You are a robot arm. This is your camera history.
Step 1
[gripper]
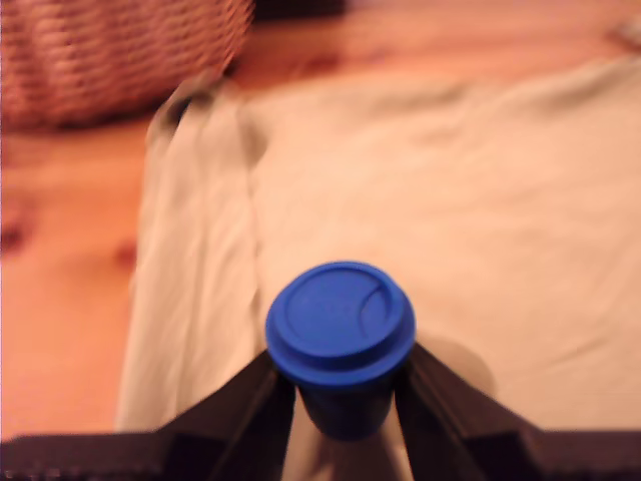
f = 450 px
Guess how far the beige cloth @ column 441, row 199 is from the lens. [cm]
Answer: 21.9 centimetres
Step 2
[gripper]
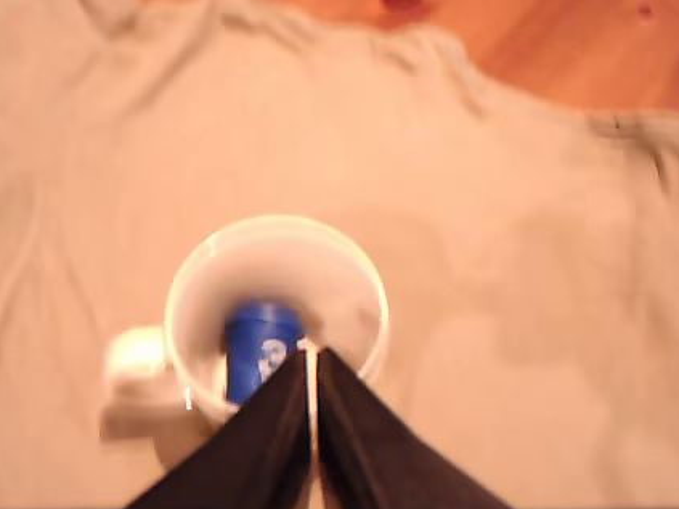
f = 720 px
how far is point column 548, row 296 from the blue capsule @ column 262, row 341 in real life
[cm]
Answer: 14.7 centimetres
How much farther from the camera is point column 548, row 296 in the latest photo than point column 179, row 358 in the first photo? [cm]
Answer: 21.0 centimetres
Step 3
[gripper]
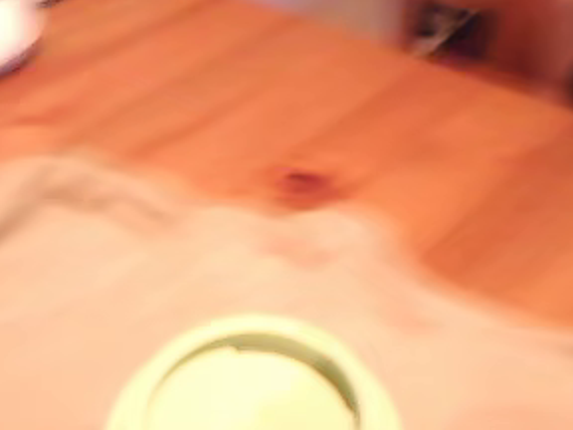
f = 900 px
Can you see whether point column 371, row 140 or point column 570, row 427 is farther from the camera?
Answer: point column 371, row 140
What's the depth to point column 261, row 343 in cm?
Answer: 11.0 centimetres
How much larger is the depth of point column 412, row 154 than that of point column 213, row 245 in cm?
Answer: 9.1 centimetres
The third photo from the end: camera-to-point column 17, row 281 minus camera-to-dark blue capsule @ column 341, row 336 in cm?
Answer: 9.4 centimetres
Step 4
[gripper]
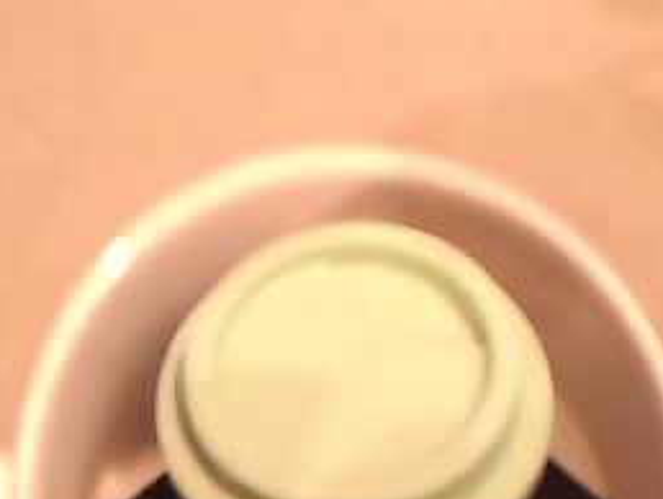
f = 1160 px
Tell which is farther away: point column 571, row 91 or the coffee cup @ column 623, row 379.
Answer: point column 571, row 91
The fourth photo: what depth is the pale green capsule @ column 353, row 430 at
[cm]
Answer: 9.4 centimetres
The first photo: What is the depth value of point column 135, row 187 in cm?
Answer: 24.1 centimetres
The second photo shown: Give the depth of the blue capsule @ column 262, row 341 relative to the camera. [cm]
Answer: 28.9 centimetres
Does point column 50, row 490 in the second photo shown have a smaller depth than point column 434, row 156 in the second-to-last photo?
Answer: yes
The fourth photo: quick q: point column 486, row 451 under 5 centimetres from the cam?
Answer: no
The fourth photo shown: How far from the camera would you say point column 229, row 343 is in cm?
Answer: 10.1 centimetres
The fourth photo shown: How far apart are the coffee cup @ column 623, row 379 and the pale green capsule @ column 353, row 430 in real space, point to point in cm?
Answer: 6.5 centimetres
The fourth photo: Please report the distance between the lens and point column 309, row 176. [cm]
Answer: 15.2 centimetres
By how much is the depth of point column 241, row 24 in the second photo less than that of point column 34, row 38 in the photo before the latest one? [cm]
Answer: 8.0 centimetres
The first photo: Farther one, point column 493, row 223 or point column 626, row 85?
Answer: point column 626, row 85
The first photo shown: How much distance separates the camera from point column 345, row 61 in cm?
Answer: 37.9 centimetres
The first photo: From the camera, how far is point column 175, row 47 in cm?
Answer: 28.8 centimetres
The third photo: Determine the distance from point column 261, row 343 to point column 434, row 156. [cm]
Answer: 36.0 centimetres
